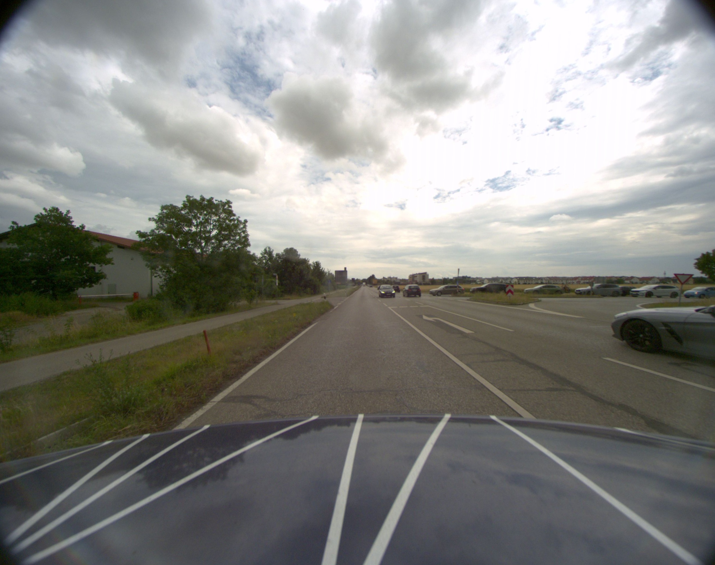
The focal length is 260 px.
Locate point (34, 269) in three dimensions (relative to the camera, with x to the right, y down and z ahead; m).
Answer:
(-26.46, -1.05, 21.52)

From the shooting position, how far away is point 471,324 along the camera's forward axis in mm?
10142

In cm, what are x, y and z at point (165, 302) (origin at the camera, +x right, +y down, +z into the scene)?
(-1101, 114, 1492)

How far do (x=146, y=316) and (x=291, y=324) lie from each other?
880cm

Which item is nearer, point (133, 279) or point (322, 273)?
point (133, 279)

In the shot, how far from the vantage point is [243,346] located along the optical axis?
6.90 m

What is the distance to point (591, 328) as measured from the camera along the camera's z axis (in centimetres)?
851

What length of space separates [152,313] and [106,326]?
4.10 meters

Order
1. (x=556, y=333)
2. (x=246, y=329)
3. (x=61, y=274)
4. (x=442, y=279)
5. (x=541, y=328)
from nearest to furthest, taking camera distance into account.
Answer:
1. (x=556, y=333)
2. (x=541, y=328)
3. (x=246, y=329)
4. (x=61, y=274)
5. (x=442, y=279)

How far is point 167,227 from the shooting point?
1613cm

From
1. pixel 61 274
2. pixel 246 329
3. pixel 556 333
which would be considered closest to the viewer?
pixel 556 333

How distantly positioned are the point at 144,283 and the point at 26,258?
12581 millimetres

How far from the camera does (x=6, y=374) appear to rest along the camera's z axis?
230 inches

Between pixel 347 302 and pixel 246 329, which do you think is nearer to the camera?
pixel 246 329

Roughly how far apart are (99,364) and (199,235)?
47.7 feet

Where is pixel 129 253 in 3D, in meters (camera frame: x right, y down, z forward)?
(-29.57, -3.70, 33.95)

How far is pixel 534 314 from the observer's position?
12399mm

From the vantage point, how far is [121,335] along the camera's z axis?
34.4 feet

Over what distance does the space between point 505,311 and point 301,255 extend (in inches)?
1374

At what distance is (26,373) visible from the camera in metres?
5.85

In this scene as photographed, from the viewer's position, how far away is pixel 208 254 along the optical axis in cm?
1790

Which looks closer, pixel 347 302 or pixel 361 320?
pixel 361 320

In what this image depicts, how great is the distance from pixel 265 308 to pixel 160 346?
1364cm
